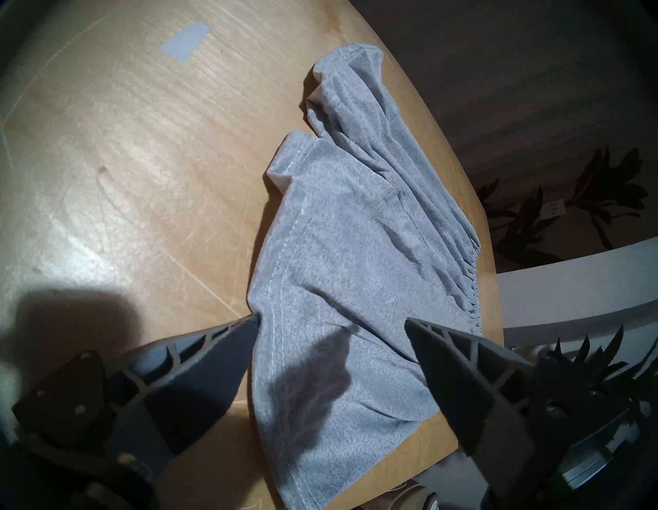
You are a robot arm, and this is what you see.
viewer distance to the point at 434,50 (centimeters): 78.7
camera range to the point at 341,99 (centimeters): 20.6
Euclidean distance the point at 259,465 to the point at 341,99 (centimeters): 25.6
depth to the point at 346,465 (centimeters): 12.9
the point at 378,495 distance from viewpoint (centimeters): 14.8
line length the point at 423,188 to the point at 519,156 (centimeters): 125.6
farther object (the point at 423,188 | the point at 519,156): point at 519,156
